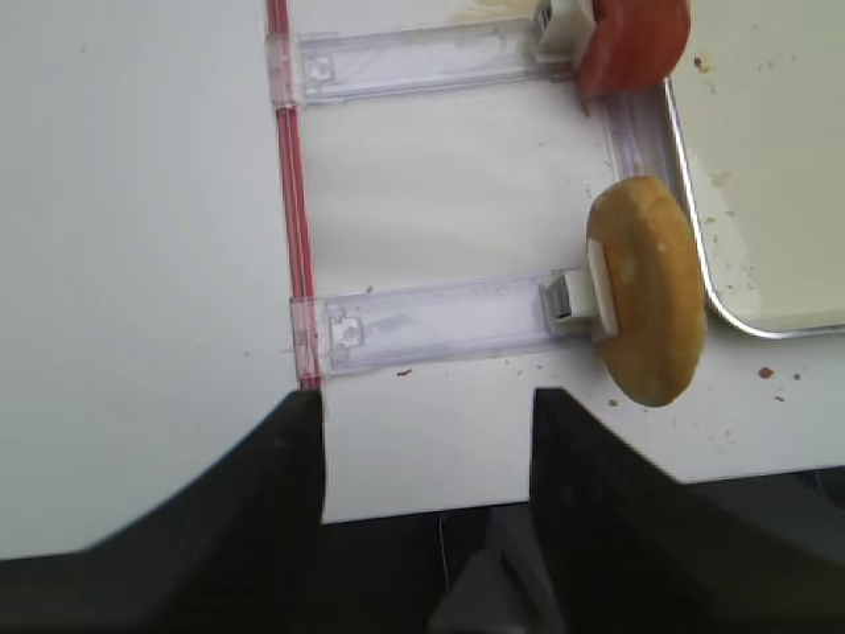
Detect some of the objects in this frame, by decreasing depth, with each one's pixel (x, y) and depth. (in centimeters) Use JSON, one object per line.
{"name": "clear plastic rail", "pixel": [321, 68], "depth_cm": 33.4}
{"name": "metal tray", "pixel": [755, 131], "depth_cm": 32.7}
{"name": "red plastic strip", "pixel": [289, 151], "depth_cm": 32.6}
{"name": "clear plastic rail", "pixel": [363, 332], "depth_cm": 31.1}

